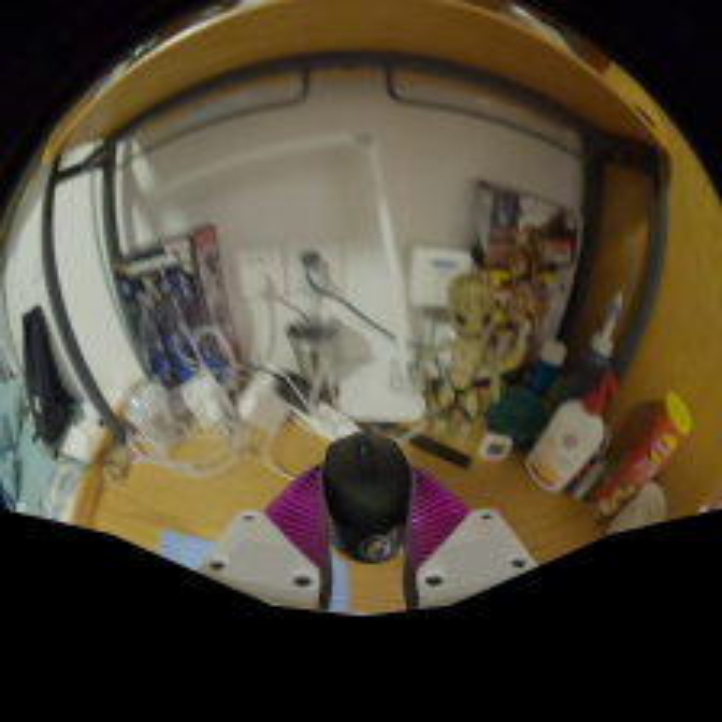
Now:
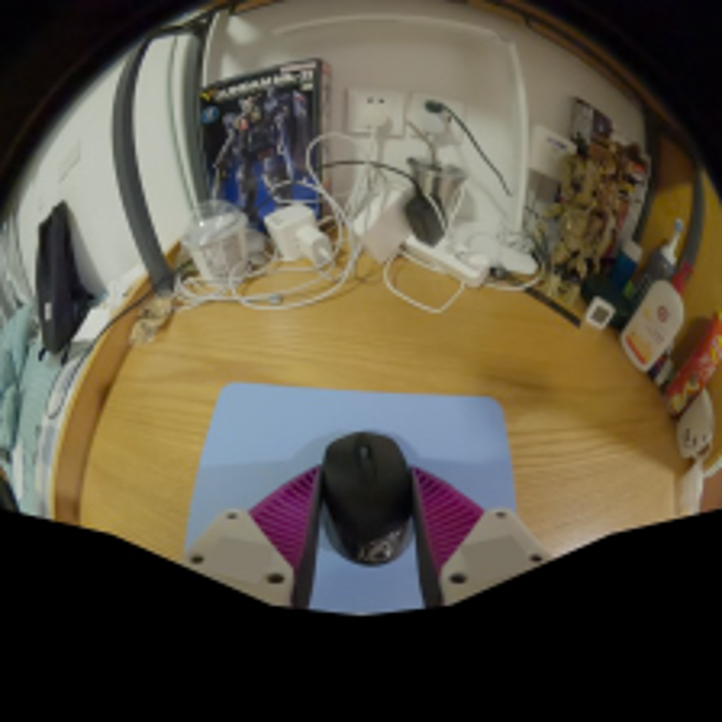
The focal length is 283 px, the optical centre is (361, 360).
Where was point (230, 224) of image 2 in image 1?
[154, 402]
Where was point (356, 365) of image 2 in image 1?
hidden
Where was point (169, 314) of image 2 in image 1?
[125, 465]
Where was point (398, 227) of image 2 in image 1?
[279, 403]
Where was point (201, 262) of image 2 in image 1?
[140, 430]
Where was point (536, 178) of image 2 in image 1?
[431, 305]
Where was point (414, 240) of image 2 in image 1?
[296, 410]
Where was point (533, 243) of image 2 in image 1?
[424, 382]
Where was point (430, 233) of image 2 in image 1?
[303, 408]
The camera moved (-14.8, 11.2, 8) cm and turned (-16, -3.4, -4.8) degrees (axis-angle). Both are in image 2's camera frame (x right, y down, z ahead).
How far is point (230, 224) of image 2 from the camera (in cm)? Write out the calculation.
Match in image 1: (154, 402)
Lens distortion: too large to triangulate
Depth by eye ≈ 30.3 cm
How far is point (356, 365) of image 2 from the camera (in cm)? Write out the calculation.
Match in image 1: hidden, so can't triangulate
Depth by eye ≈ 27.2 cm
